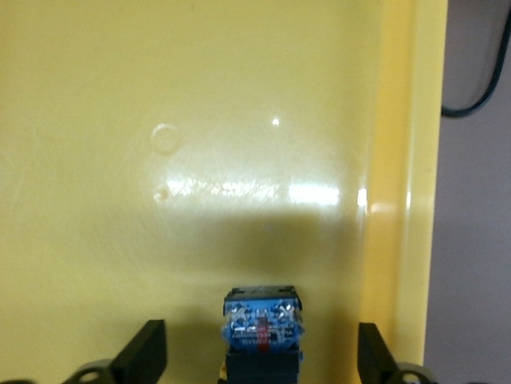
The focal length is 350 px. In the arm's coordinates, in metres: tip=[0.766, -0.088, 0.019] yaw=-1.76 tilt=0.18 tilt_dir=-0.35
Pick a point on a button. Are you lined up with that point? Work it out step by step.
Button: pixel (261, 336)
Going straight down, the gripper lands at: (264, 332)
Offset right in the picture ≈ -0.001 m
Offset up in the picture ≈ 0.002 m
Picture right, in the arm's axes = (cos(yaw), sin(yaw)) = (cos(-1.76), sin(-1.76)) = (-0.188, -0.982)
Picture up, in the arm's axes = (-sin(yaw), cos(yaw)) = (0.982, -0.188)
Move = offset right * picture right + offset up * picture up = -0.001 * (-0.188, -0.982) + 0.002 * (0.982, -0.188) = (0.002, 0.001) m
Target = tip + move = (0.766, -0.088) + (0.002, 0.001) = (0.768, -0.087) m
Distance to move = sqrt(0.002^2 + 0.001^2) = 0.002 m
Lined up (within 0.02 m)? 0.002 < 0.02, so yes
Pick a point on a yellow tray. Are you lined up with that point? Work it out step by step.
Yellow tray: pixel (224, 125)
Going straight down, the gripper lands at: (264, 332)
Offset right in the picture ≈ -0.020 m
Offset up in the picture ≈ 0.104 m
Picture right, in the arm's axes = (cos(yaw), sin(yaw)) = (cos(-1.76), sin(-1.76)) = (-0.188, -0.982)
Picture up, in the arm's axes = (-sin(yaw), cos(yaw)) = (0.982, -0.188)
Move = offset right * picture right + offset up * picture up = -0.020 * (-0.188, -0.982) + 0.104 * (0.982, -0.188) = (0.106, 0.000) m
Target = tip + move = (0.766, -0.088) + (0.106, 0.000) = (0.872, -0.088) m
Distance to move = sqrt(0.106^2 + 0.000^2) = 0.106 m
Lined up (within 0.02 m)? 0.106 >= 0.02, so no
